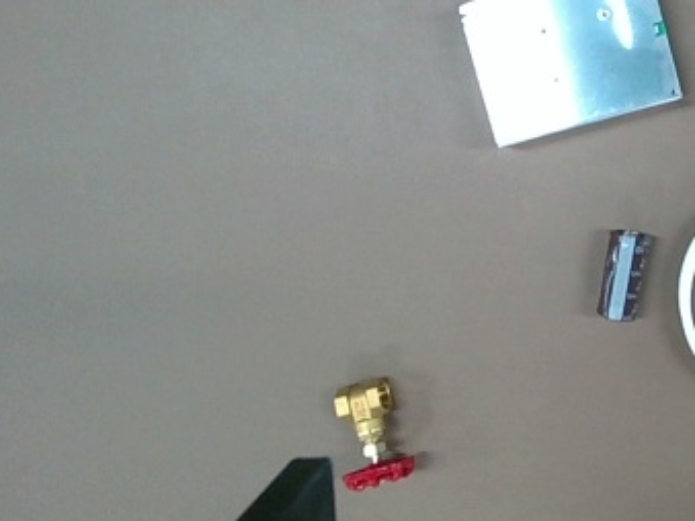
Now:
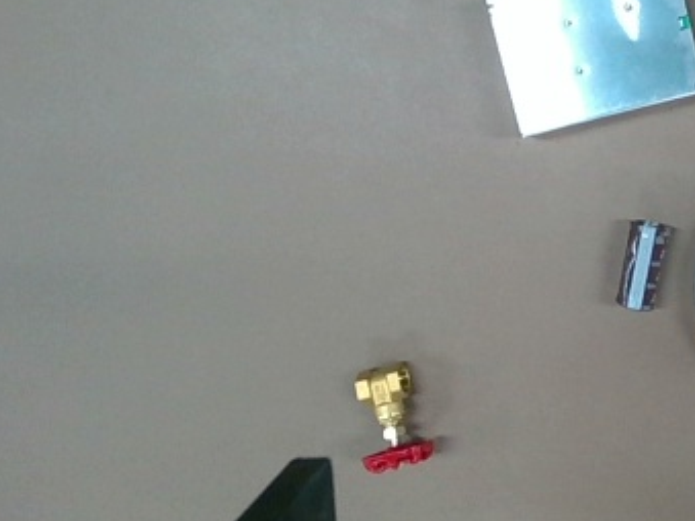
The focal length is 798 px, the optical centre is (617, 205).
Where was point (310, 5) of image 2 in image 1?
[283, 17]
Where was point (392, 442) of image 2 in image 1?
[372, 458]
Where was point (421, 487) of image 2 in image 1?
[403, 503]
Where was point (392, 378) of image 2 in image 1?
[372, 394]
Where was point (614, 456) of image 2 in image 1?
[598, 469]
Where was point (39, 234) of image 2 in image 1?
[14, 254]
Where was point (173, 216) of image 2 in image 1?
[148, 233]
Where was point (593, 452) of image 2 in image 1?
[577, 465]
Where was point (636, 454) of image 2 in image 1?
[621, 466]
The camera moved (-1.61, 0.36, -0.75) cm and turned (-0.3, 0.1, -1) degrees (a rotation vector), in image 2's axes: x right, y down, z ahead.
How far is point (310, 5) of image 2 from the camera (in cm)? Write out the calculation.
Same point in image 1: (283, 17)
Lens distortion: small
Corrected for the turn = (283, 17) rotated by (0.3, -0.1, 1) degrees = (284, 7)
Parallax in x = 284 - 310 = -26 px
Pixels from centre = 284 - 617 = -333 px
Depth = (focal length × move right - pixels from centre × move ahead) / parallax = (798 × (-1.61) - (-333) × (-0.75)) / (-26) = (-1284.78 - 249.75) / (-26) = -1534.53 / (-26) = 59.0 cm
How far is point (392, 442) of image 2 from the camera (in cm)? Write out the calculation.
Same point in image 1: (372, 458)
Lens distortion: small
Corrected for the turn = (372, 458) rotated by (0.3, -0.1, 1) degrees = (367, 449)
Parallax in x = 367 - 392 = -25 px
Pixels from centre = 367 - 617 = -250 px
Depth = (focal length × move right - pixels from centre × move ahead) / parallax = (798 × (-1.61) - (-250) × (-0.75)) / (-25) = (-1284.78 - 187.5) / (-25) = -1472.28 / (-25) = 58.9 cm
